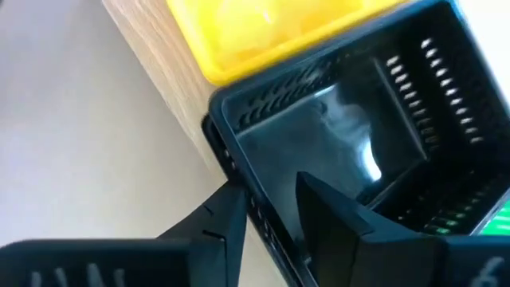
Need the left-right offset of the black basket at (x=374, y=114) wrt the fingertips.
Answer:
81 mm right to line up with the black basket.
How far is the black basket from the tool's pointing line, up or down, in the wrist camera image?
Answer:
Jog 7 mm up.
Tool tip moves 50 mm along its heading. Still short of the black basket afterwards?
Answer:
Yes
